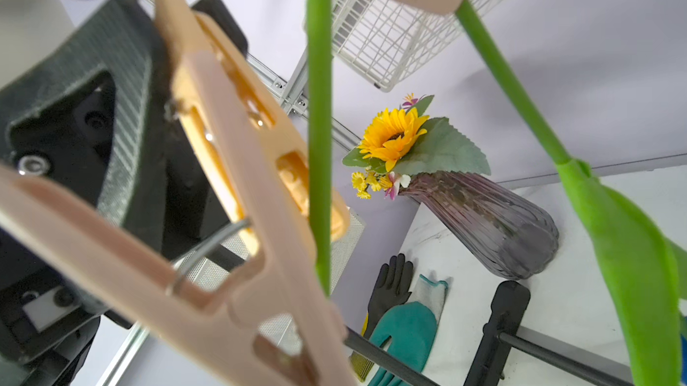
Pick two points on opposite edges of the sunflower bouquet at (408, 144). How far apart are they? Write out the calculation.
Physical size ~ 12.7 cm
Opposite edges: (342, 162), (459, 131)
Size in pixels = sqrt((459 - 342)**2 + (162 - 131)**2) = 121 px
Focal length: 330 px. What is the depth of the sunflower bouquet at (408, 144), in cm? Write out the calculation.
Distance = focal length * physical size / size in pixels = 330 * 12.7 / 121 = 34.6 cm
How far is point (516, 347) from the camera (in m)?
0.378
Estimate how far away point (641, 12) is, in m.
0.286
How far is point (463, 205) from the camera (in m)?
0.412
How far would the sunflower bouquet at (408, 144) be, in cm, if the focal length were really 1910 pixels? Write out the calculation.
Distance = focal length * physical size / size in pixels = 1910 * 12.7 / 121 = 200.5 cm
